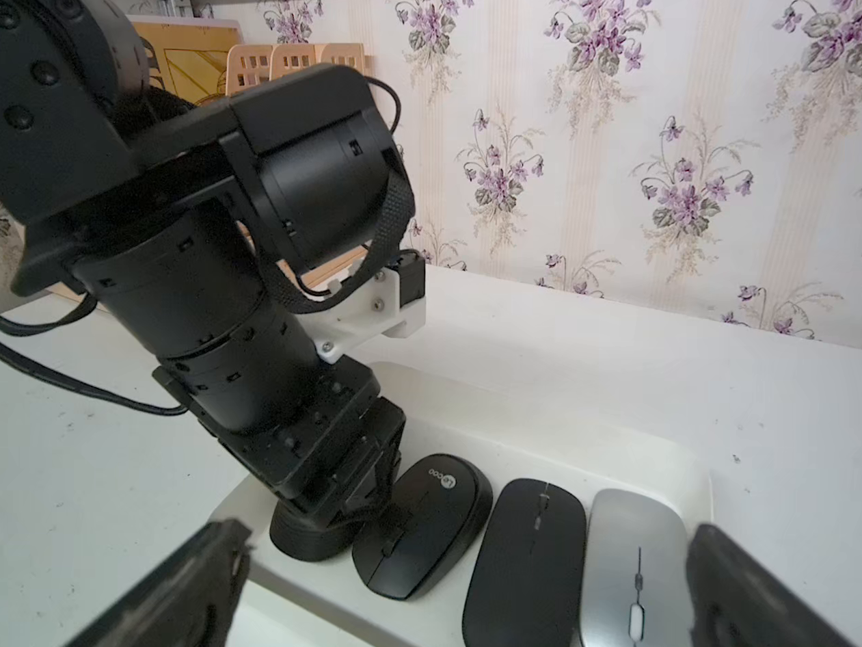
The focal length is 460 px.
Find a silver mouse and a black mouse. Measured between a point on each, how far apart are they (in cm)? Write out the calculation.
Silver mouse: pixel (634, 614), depth ~ 24.3 cm
Black mouse: pixel (521, 605), depth ~ 24.6 cm
Offset across the image ~ 5.9 cm
Depth offset = 24.6 - 24.3 = 0.3 cm
Distance = sqrt(offset across the image**2 + depth offset**2) = sqrt(5.9**2 + 0.3**2) = 5.9 cm
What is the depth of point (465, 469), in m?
0.312
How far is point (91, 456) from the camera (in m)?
0.363
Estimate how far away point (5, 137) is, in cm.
13.2
